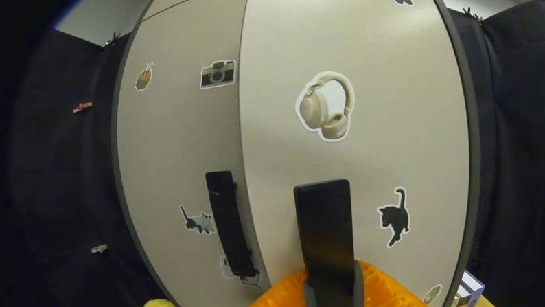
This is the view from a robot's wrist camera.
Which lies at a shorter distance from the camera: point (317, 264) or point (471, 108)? I'd say point (317, 264).
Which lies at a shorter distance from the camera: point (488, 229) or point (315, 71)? I'd say point (315, 71).
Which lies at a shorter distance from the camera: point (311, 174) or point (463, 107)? I'd say point (311, 174).
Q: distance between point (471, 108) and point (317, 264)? That's roughly 24 centimeters.
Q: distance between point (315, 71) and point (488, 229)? About 97 centimeters.
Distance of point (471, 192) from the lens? 17 centimeters.
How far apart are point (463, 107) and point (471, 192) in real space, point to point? It's about 11 centimeters.
